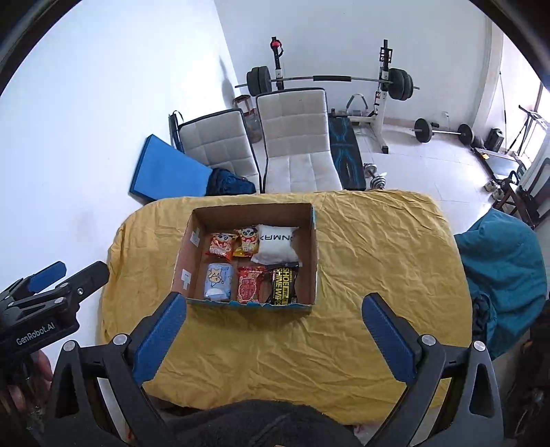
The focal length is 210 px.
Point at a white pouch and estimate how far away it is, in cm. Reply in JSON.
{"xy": [275, 249], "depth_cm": 51.4}
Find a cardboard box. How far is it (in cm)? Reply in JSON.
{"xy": [212, 219], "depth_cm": 58.9}
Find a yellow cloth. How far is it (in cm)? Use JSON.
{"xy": [386, 242], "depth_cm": 53.3}
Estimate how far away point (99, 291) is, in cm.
54.0
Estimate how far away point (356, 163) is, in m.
1.517
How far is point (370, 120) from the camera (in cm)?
188.9
